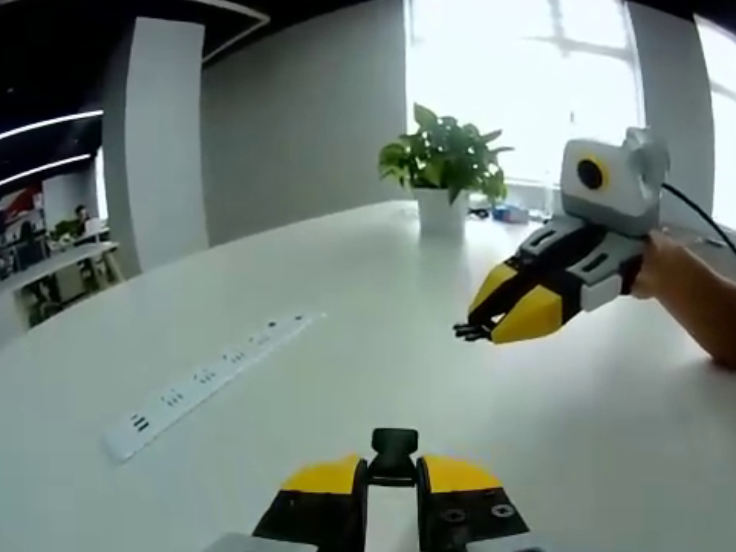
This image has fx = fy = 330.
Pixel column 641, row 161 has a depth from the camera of 0.16 meters.
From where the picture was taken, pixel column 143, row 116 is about 1.76 meters away.
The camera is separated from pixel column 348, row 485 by 0.08 meters.
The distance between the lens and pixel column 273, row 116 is 2.57 meters.
